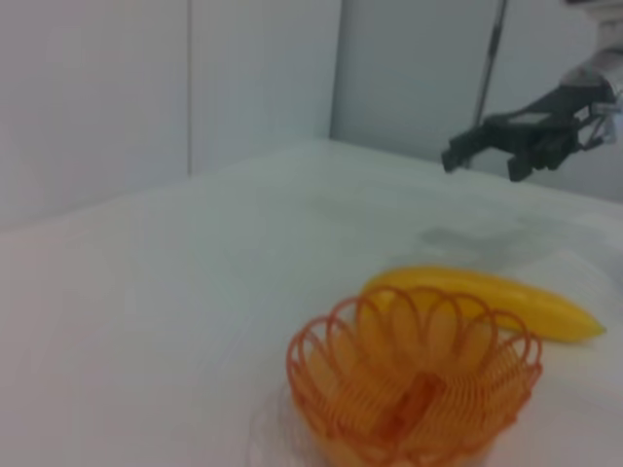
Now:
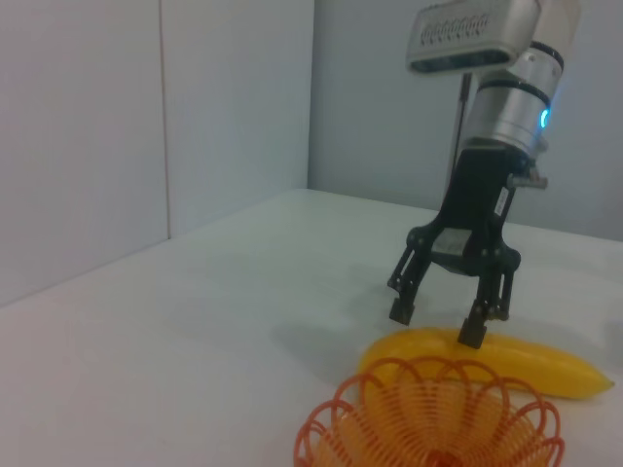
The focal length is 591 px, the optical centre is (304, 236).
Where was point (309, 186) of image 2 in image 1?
[330, 135]
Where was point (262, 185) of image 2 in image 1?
[283, 130]
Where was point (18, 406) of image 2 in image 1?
[39, 310]
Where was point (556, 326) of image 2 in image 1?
[558, 277]
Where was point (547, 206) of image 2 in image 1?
[567, 167]
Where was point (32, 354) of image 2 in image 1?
[54, 268]
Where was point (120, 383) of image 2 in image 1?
[134, 298]
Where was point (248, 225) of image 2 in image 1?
[267, 167]
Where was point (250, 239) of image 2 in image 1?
[267, 181]
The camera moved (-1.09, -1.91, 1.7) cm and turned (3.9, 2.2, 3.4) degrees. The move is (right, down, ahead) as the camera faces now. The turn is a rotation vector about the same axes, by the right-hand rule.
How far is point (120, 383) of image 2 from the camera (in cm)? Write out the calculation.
Same point in image 1: (134, 298)
Lens distortion: small
Corrected for the turn = (134, 298) rotated by (-3.9, -2.2, -3.4) degrees = (113, 351)
Shift in y = 351 - 383 = -32 px
Pixels from centre = 351 - 236 = 115 px
Depth = (focal length * move down - pixels from centre * move ahead) / shift = (591 * (-1.91) - 115 * 1.7) / (-32) = (-1128.81 - 195.5) / (-32) = -1324.31 / (-32) = 41.4 cm
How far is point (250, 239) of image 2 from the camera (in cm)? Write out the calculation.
Same point in image 1: (267, 181)
Lens distortion: small
Corrected for the turn = (267, 181) rotated by (-3.9, -2.2, -3.4) degrees = (242, 224)
Shift in y = 224 - 239 = -15 px
Pixels from centre = 224 - 236 = -12 px
Depth = (focal length * move down - pixels from centre * move ahead) / shift = (591 * (-1.91) - (-12) * 1.7) / (-15) = (-1128.81 - (-20.4)) / (-15) = -1108.41 / (-15) = 73.9 cm
